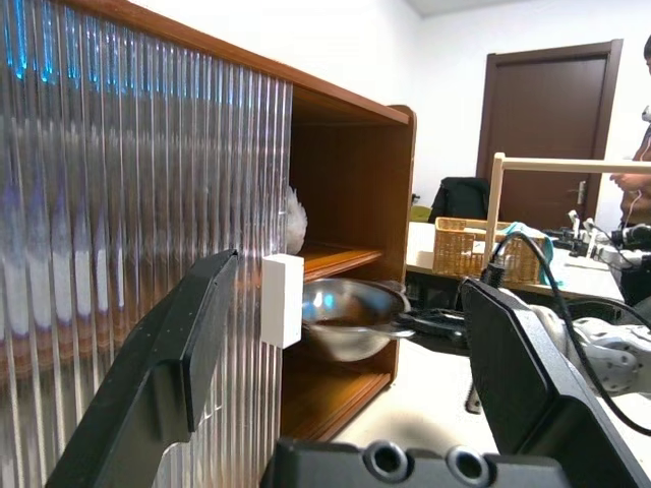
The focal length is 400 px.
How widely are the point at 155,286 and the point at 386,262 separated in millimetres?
297

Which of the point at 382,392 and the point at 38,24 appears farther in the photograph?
the point at 382,392

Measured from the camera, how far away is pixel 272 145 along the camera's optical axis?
256 millimetres

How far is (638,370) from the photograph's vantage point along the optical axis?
1.123 feet

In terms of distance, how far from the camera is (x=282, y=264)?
0.822 ft

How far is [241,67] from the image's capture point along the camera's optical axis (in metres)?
0.226

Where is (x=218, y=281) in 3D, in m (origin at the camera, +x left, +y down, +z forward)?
(0.024, 0.008, 0.089)

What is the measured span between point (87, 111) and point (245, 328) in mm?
150

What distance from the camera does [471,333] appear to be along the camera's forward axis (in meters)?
0.106

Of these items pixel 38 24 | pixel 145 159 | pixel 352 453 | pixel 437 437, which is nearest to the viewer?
pixel 352 453

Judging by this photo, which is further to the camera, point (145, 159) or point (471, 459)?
point (145, 159)

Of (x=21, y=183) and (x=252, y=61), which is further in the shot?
(x=252, y=61)

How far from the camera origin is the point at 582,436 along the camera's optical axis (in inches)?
2.68

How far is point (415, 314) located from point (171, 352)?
34.7 centimetres

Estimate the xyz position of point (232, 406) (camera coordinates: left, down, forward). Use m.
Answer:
(0.059, 0.104, 0.253)

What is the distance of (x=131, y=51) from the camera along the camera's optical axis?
6.82 inches

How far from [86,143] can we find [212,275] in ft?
0.381

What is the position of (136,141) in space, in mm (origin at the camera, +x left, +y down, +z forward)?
(86, -47, 181)

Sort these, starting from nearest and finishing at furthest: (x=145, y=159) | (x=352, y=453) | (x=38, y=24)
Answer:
(x=352, y=453) → (x=38, y=24) → (x=145, y=159)

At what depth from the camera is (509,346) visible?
0.280 feet

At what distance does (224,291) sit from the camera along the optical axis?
0.310ft

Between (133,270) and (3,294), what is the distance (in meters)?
0.051

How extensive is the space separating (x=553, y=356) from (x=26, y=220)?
0.592 feet
